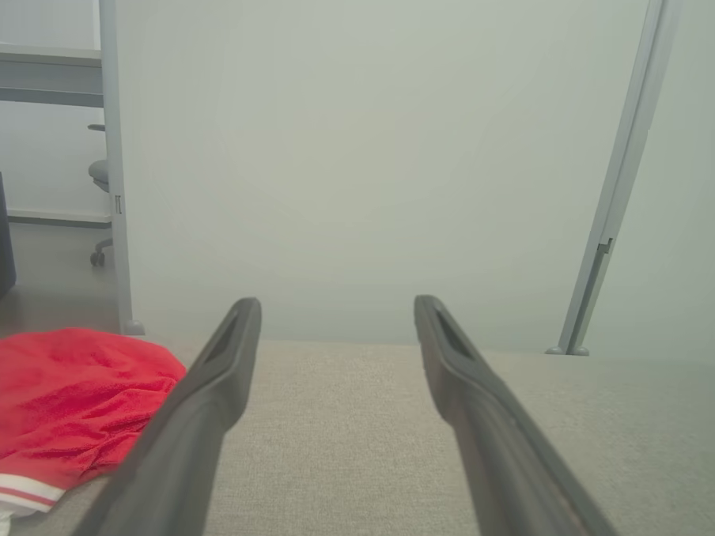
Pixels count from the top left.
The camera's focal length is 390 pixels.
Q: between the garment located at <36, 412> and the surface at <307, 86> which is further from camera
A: surface at <307, 86>
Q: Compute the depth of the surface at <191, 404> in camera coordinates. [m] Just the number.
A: 0.070
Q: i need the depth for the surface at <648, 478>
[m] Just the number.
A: 0.328
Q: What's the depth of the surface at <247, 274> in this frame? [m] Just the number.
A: 0.803
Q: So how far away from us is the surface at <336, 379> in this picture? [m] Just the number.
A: 0.437
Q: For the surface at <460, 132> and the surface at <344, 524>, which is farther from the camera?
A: surface at <460, 132>
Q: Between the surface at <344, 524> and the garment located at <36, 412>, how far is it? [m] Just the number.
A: 0.245
